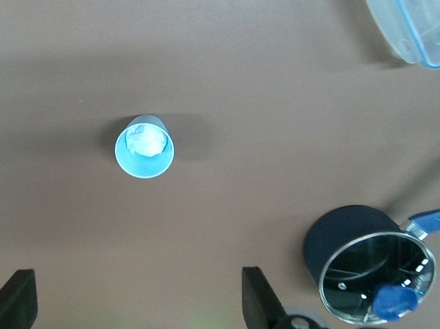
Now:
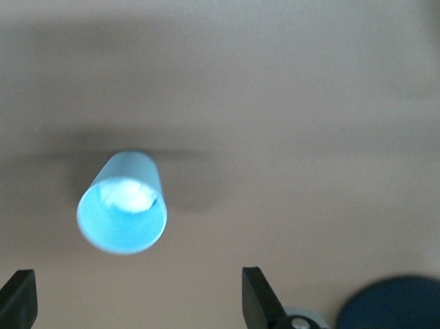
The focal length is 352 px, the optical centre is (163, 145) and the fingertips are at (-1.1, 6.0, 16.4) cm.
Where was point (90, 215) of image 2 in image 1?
[122, 156]
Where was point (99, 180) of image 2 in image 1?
[129, 126]
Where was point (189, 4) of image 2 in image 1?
[184, 11]
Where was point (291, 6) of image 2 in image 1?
[251, 11]
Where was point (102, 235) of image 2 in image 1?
[130, 168]
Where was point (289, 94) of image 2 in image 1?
[253, 71]
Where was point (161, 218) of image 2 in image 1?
[170, 155]
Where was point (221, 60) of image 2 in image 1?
[206, 48]
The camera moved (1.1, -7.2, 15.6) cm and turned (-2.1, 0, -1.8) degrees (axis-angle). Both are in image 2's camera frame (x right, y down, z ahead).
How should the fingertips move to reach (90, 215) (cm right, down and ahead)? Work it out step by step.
In image 1: (122, 156)
Lens distortion: small
Without the rotation = (122, 156) rotated by (2.1, 0, 1.8) degrees = (122, 142)
Disparity in y = 142 - 215 = -73 px
Pixels from centre = 142 - 145 = -3 px
Depth = (focal length * move down - pixels from centre * move ahead) / disparity = (352 * (-7.2) - (-3) * 15.6) / (-73) = (-2534.4 - (-46.8)) / (-73) = -2487.6 / (-73) = 34.1 cm
Right of the camera = (x - centre x) * depth / focal length = (90 - 163) * 34.1 / 352 = -7.1 cm
Down from the camera = (y - centre y) * depth / focal length = (215 - 145) * 34.1 / 352 = 6.8 cm
From the fingertips = (right, down, depth) - fingertips = (-7.1, 6.8, 34.1) - (-1.1, 6.0, 16.4) = (-6.0, 0.8, 17.7) cm
Between the fingers? no
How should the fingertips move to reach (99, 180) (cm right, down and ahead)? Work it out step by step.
In image 1: (129, 126)
Lens distortion: small
Without the rotation = (129, 126) rotated by (2.1, 0, 1.8) degrees = (130, 112)
Disparity in y = 112 - 180 = -68 px
Pixels from centre = 112 - 145 = -33 px
Depth = (focal length * move down - pixels from centre * move ahead) / disparity = (352 * (-7.2) - (-33) * 15.6) / (-68) = (-2534.4 - (-514.8)) / (-68) = -2019.6 / (-68) = 29.7 cm
Right of the camera = (x - centre x) * depth / focal length = (99 - 163) * 29.7 / 352 = -5.4 cm
Down from the camera = (y - centre y) * depth / focal length = (180 - 145) * 29.7 / 352 = 3.0 cm
From the fingertips = (right, down, depth) - fingertips = (-5.4, 3.0, 29.7) - (-1.1, 6.0, 16.4) = (-4.3, -3.0, 13.3) cm
Between the fingers? no
